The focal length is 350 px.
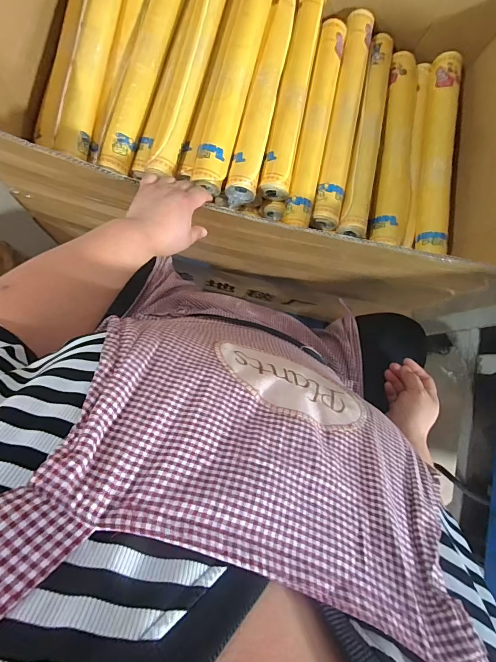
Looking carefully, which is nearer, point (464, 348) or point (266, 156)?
point (266, 156)

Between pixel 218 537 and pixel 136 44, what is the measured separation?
0.91 metres

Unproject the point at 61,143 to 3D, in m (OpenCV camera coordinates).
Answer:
(-0.362, -0.363, 0.683)

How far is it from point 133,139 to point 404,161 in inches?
25.25

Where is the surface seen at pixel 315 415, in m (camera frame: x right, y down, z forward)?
(0.049, 0.061, 0.256)

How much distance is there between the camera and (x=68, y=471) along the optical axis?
15.8 cm

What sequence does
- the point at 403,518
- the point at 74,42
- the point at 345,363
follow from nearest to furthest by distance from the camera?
the point at 403,518 < the point at 345,363 < the point at 74,42

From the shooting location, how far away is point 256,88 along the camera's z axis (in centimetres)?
73.8

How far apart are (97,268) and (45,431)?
240 millimetres

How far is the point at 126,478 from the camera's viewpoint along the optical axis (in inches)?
6.68

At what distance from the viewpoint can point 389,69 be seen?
883 mm

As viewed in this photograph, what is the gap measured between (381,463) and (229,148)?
656 millimetres

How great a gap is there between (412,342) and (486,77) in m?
0.71

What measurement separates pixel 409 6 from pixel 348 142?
37.2 centimetres

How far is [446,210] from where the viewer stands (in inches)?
32.42

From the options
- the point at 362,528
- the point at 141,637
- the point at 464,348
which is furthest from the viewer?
the point at 464,348

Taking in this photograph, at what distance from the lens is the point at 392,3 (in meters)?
0.84

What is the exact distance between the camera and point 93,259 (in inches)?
14.84

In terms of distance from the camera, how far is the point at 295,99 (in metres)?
0.77

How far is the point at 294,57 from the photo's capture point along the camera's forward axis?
78.2cm

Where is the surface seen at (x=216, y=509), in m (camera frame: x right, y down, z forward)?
(-0.015, 0.088, 0.175)

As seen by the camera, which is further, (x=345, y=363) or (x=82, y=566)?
(x=345, y=363)

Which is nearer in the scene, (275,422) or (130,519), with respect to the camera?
(130,519)
